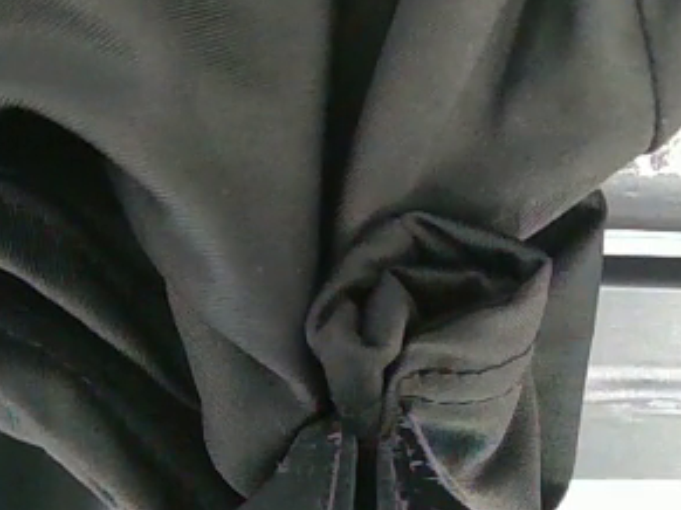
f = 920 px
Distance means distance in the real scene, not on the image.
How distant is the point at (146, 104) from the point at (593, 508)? about 29.0 centimetres
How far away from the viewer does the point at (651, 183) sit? about 22.5 centimetres
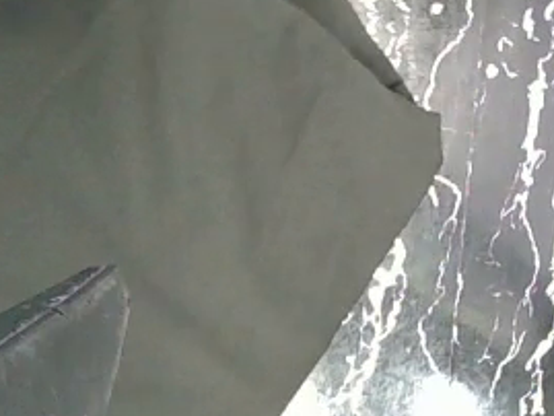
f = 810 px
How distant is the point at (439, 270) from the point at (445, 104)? about 8.7 centimetres
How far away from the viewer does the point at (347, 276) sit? about 33.9 centimetres
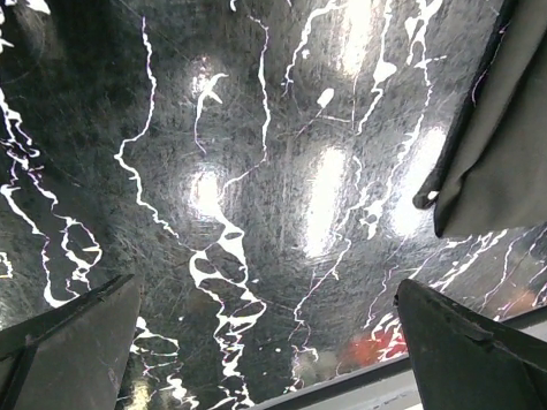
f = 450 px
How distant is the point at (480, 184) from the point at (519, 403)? about 13.9 centimetres
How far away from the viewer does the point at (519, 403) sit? about 8.3 centimetres
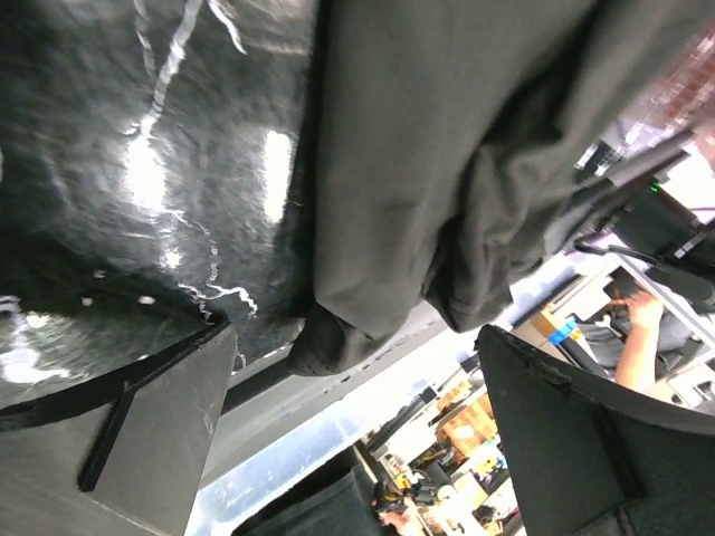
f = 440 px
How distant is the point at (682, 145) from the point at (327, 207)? about 50.6 centimetres
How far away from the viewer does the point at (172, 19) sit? about 6.5 centimetres
